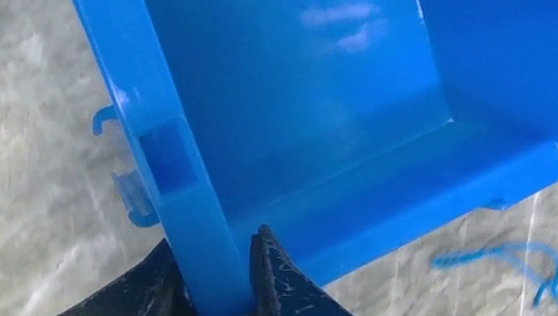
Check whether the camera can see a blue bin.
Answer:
Yes.
